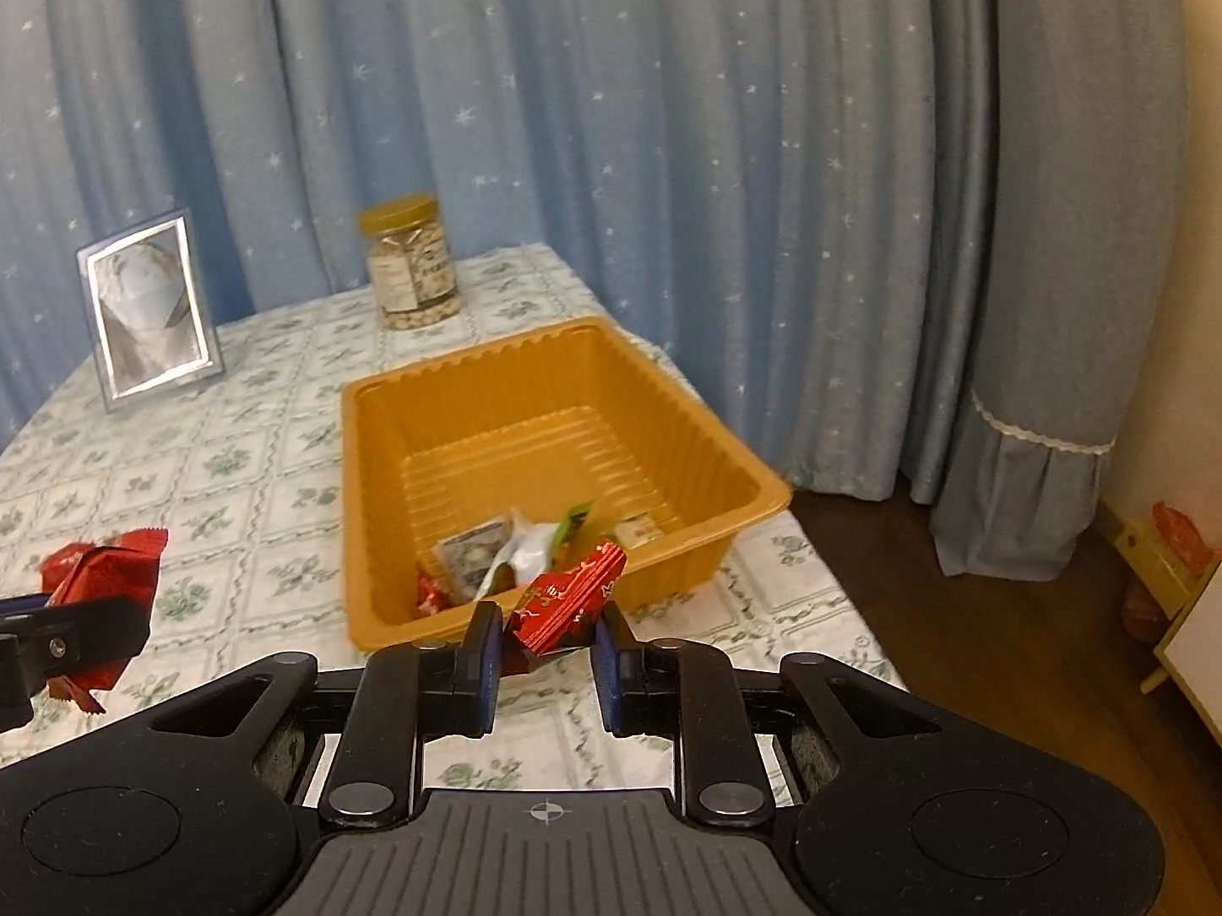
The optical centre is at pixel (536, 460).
camera frame is x right, y forward, z up. where is the red packet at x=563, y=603, in centimeters?
(0.4, 13.1, -2.9)
